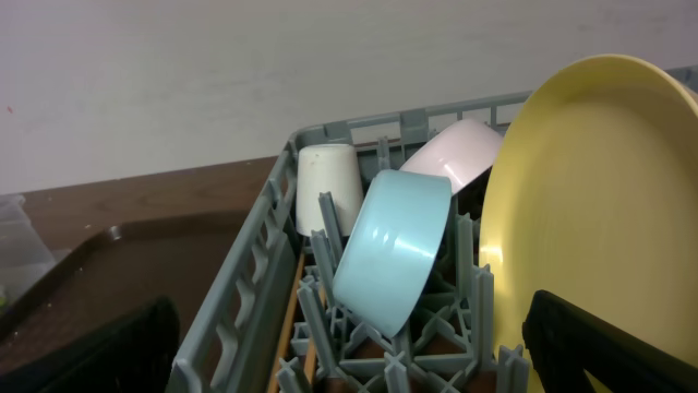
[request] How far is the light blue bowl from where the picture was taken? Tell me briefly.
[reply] Seen from the camera, the light blue bowl lies at a depth of 205 mm.
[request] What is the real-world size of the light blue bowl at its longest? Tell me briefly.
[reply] Physically, the light blue bowl is about 99 mm in length.
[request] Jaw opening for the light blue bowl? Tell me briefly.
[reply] The width of the light blue bowl is 50 mm.
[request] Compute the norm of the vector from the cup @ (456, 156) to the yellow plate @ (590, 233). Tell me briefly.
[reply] The segment joining the cup @ (456, 156) and the yellow plate @ (590, 233) has a length of 119 mm.
